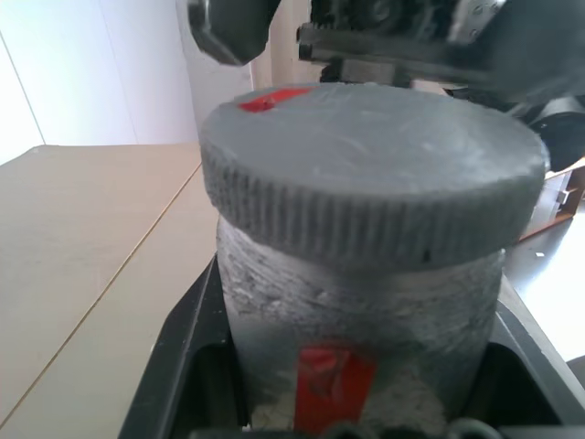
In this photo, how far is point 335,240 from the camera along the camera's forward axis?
0.052 metres

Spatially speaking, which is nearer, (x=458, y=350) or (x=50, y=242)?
(x=458, y=350)

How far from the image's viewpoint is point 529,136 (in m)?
0.063

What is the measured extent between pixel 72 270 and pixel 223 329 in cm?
39.4

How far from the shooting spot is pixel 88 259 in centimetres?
39.9

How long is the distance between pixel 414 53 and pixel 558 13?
37 mm

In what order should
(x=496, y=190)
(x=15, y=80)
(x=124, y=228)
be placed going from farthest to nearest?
(x=15, y=80) > (x=124, y=228) > (x=496, y=190)

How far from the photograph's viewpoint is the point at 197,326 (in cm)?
6.3

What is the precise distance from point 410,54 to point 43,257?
0.448m

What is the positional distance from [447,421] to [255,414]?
35 millimetres

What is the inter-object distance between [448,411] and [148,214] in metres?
0.477

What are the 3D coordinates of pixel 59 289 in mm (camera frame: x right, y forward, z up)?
(-235, 356, -69)

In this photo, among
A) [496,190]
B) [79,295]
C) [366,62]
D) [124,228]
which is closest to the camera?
[496,190]

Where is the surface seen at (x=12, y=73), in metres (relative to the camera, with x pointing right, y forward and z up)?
(-0.588, 0.739, 0.307)

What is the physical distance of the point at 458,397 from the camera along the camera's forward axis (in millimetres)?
63

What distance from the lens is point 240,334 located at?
0.198 ft

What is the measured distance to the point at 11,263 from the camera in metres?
0.399

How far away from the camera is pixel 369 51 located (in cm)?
11.6

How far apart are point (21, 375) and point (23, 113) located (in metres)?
0.708

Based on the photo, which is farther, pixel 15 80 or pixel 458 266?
pixel 15 80

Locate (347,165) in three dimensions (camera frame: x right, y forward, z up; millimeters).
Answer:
(8, 55, 8)

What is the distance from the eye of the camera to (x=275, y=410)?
0.062m

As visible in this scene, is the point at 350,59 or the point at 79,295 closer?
the point at 350,59
